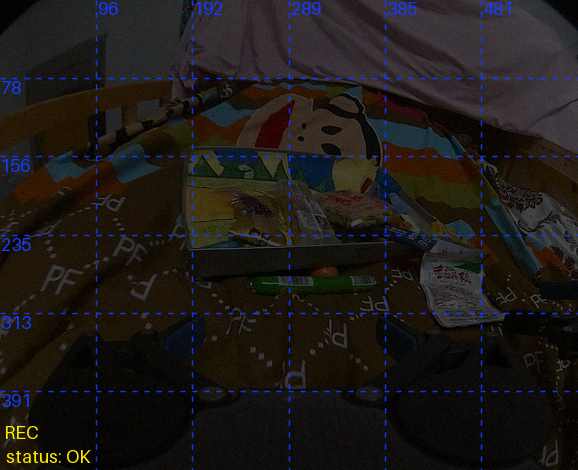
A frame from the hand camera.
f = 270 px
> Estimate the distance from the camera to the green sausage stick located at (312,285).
27.0 centimetres.
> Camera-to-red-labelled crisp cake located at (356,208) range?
33.1 centimetres.
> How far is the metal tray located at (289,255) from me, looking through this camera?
26.2 centimetres.
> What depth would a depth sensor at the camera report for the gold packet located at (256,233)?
28.8 centimetres.
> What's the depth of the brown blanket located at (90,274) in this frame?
17.6 centimetres.
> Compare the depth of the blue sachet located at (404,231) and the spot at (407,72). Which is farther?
The spot at (407,72).
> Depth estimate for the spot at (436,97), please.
59.4 centimetres.
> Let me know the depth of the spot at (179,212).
29.2 centimetres.
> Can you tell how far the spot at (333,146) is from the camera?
54.3 centimetres.
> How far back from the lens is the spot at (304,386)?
16.7 centimetres.
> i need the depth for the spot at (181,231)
28.4 centimetres.
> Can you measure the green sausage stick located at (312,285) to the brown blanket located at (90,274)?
21.0 centimetres.
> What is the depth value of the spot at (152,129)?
46.8 centimetres.
